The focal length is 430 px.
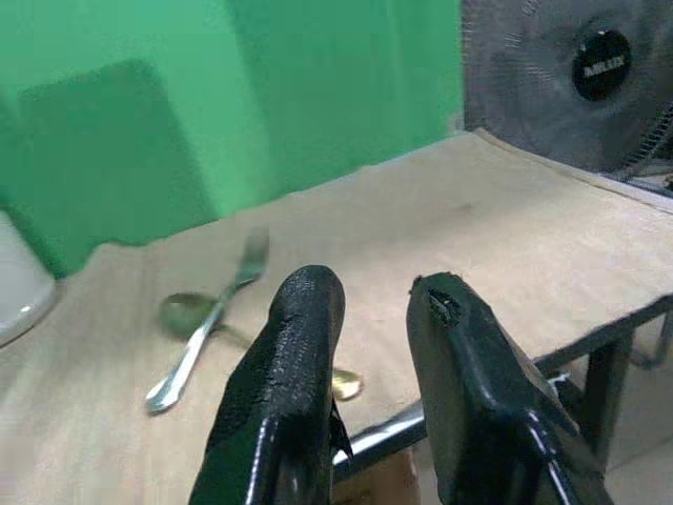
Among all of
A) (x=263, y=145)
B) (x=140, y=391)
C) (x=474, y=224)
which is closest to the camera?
(x=140, y=391)

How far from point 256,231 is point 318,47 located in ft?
0.693

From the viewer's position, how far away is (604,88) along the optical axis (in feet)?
2.085

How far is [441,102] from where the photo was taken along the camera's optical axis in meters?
0.533

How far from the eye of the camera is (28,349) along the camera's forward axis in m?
0.376

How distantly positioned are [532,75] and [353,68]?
0.979ft

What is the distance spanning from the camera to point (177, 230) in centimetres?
51.0

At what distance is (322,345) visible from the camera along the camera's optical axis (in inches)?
2.74

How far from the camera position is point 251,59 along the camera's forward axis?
1.467 feet

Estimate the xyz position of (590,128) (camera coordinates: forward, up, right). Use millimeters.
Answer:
(667, 198, 390)

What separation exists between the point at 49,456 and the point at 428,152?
1.563 ft

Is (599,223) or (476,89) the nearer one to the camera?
(599,223)

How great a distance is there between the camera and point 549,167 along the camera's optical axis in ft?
1.471

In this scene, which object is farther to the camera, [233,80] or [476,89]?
[476,89]

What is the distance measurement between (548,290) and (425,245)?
0.110 metres

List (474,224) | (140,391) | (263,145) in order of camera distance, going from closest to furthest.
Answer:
1. (140,391)
2. (474,224)
3. (263,145)

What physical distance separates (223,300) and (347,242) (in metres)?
0.126

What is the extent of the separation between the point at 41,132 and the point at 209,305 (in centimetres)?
26.4

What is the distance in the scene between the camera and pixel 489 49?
60.0cm

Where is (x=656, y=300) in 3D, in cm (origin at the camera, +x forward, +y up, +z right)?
(27.6, -3.0, 20.4)

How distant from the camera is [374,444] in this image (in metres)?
0.234

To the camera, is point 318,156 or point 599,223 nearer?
point 599,223

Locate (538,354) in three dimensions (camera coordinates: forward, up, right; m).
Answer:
(0.259, -0.061, 0.119)
